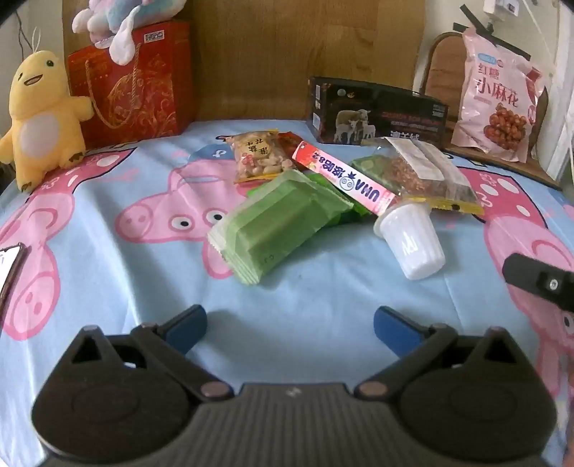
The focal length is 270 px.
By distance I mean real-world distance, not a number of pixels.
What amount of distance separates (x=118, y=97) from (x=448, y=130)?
1.927 ft

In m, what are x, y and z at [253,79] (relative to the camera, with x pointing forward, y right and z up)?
(0.409, -0.073, 0.299)

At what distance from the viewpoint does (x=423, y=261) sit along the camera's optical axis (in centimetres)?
15.1

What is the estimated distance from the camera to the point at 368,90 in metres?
0.291

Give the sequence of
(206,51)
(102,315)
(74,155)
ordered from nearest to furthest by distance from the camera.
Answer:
1. (102,315)
2. (74,155)
3. (206,51)

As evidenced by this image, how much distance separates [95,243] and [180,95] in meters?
0.297

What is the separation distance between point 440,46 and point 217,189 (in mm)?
477

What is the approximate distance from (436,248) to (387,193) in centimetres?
6.2

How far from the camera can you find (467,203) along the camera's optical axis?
196mm

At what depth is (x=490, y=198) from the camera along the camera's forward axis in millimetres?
257

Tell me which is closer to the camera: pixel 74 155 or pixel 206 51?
pixel 74 155

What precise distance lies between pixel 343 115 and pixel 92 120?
1.332 feet

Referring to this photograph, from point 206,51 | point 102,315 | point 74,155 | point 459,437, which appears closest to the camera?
point 459,437

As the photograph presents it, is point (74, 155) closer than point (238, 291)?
No

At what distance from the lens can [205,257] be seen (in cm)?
17.7

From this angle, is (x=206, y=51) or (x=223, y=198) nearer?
(x=223, y=198)

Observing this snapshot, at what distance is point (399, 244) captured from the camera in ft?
0.541

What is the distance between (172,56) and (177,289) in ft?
1.144

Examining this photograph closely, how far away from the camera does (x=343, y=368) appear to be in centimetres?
12.6

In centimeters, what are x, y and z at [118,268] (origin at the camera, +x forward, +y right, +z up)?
(16.2, -12.6, -1.6)

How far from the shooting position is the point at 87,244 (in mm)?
179

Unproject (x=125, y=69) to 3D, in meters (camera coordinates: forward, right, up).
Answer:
(0.276, -0.253, 0.267)

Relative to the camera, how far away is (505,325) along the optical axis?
0.137m
